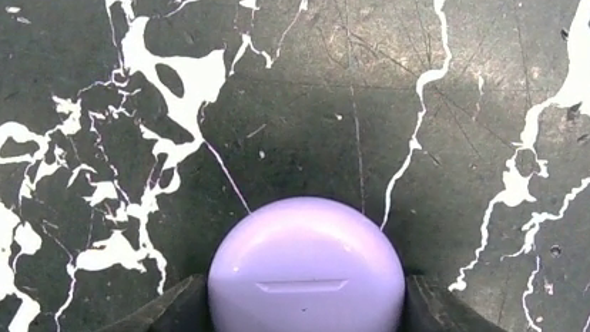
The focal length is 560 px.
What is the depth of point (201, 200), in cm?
14.9
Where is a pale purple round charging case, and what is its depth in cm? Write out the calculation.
Location: (305, 274)
Edge pixels: (210, 294), (404, 294)
Span in the image = 404 - 210 = 194 px
Real span: about 4.7 cm
Depth = focal length * real span / span in the image = 560 * 4.7 / 194 = 13.6 cm
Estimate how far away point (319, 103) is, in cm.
14.4
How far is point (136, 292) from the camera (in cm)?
15.5
